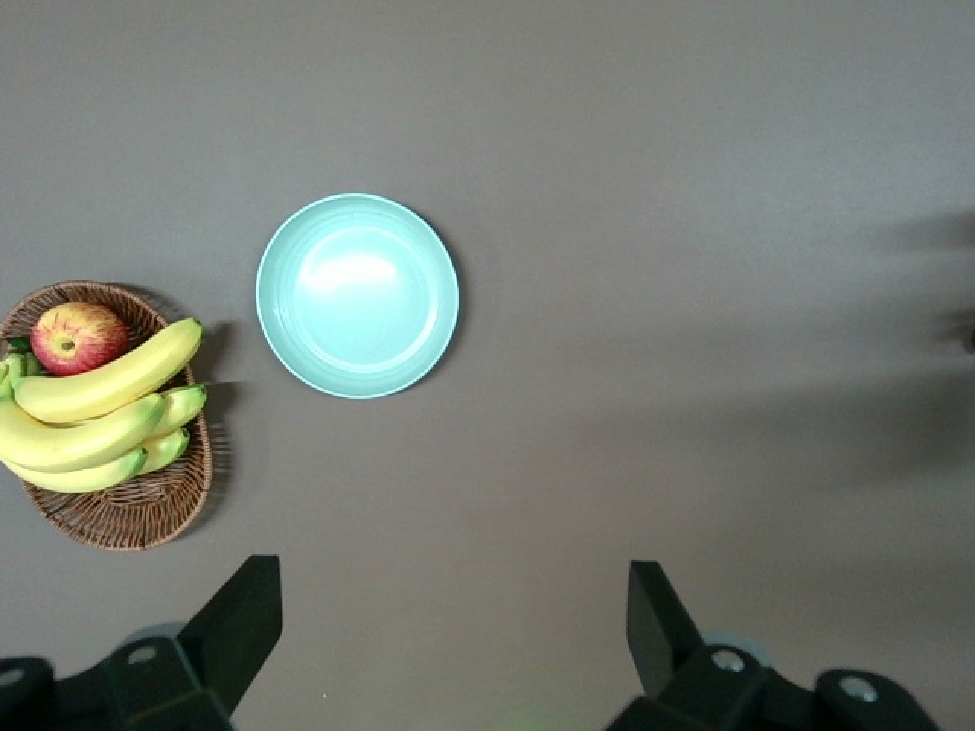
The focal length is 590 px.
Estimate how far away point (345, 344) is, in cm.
59.6
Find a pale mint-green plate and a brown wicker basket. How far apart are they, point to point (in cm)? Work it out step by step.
Pale mint-green plate: pixel (357, 296), depth ≈ 59.0 cm
Brown wicker basket: pixel (145, 520), depth ≈ 61.9 cm
Offset in the image plane ≈ 32.8 cm
Depth offset = 61.9 − 59.0 = 2.9 cm
Distance = √(offset in the image plane² + depth offset²) = √(32.8² + 2.9²) = 32.9 cm
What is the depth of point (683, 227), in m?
0.583
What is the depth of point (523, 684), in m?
0.659
